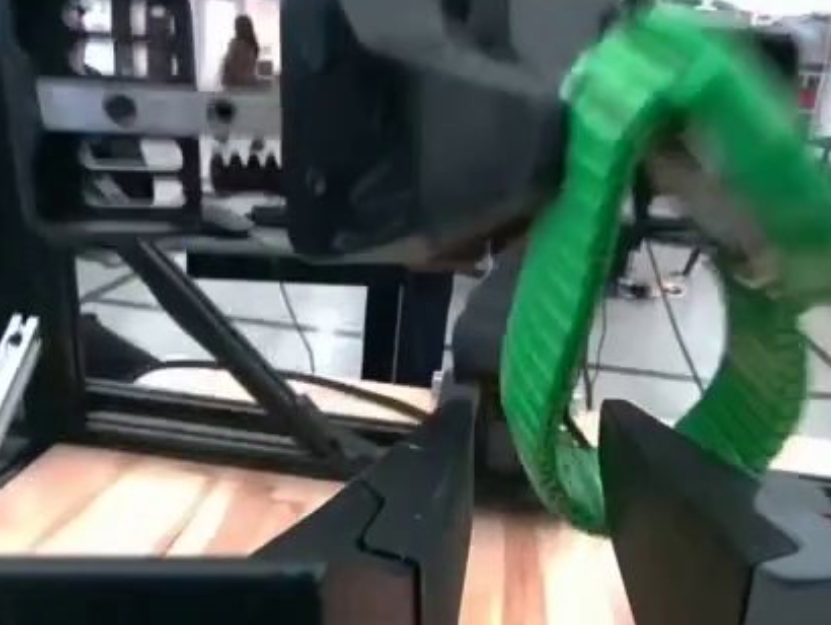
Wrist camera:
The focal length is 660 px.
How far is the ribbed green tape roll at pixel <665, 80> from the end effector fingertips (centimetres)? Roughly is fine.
6cm
